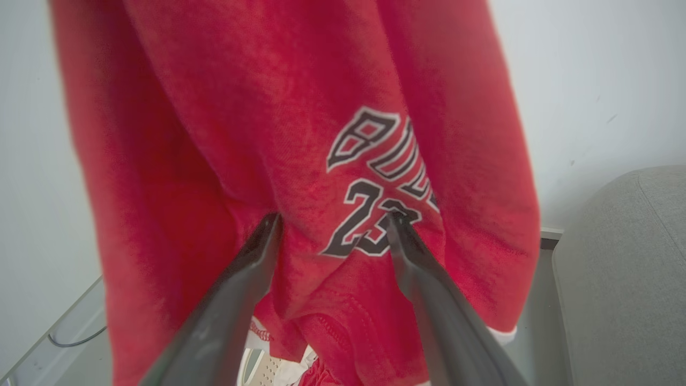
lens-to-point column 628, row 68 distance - 36 cm
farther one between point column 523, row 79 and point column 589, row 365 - Point column 523, row 79
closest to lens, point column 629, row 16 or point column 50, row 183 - Point column 629, row 16
